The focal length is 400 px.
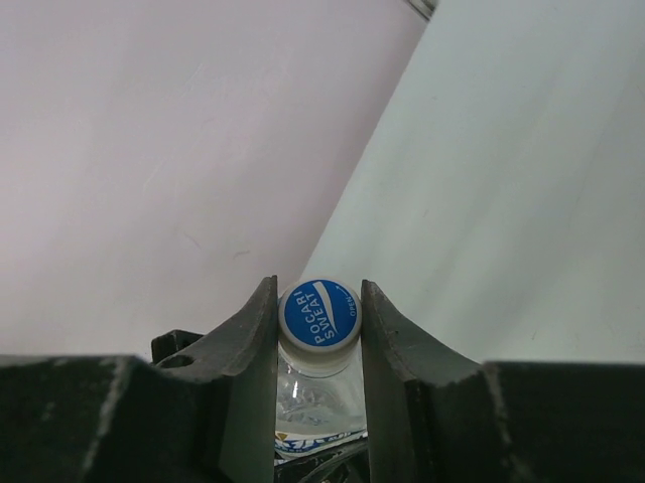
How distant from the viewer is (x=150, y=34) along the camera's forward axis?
628 millimetres

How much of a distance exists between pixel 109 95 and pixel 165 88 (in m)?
0.088

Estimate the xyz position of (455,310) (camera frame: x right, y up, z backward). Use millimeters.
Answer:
(156, -81, -478)

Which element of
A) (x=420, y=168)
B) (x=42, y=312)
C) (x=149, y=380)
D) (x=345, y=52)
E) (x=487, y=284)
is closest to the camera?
(x=149, y=380)

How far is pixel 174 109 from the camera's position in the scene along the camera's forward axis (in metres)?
0.677

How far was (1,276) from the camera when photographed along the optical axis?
64.1cm

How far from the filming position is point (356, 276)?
66.7 centimetres

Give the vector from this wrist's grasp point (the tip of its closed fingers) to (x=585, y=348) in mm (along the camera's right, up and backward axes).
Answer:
(232, -77, -199)

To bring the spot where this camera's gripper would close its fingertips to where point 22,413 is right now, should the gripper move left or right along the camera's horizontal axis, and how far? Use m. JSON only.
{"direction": "left", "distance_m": 0.024}

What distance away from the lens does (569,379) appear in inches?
1.31

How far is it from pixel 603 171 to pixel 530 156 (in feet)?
0.290

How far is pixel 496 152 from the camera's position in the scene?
1.665 ft

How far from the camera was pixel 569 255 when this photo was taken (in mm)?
387

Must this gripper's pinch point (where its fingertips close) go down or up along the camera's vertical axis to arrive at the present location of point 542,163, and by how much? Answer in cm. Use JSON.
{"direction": "up", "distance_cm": 10.9}

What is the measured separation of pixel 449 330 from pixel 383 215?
0.247 metres

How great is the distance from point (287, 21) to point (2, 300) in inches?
27.10

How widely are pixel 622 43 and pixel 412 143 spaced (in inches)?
11.97

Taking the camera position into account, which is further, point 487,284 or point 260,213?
point 260,213

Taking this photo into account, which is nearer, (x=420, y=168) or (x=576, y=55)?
(x=576, y=55)

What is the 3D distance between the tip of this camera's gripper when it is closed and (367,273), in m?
0.500

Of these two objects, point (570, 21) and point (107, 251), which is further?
point (107, 251)

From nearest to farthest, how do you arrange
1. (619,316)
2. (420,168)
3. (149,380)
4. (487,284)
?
(149,380) < (619,316) < (487,284) < (420,168)

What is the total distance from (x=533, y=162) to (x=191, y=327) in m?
0.689

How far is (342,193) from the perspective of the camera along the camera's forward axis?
0.866 m

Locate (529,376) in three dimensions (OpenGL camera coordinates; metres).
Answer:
(0.018, -0.012, -0.034)

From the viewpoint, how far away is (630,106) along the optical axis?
38.7cm

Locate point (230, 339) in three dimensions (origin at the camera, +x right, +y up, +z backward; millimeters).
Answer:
(-22, -22, -90)
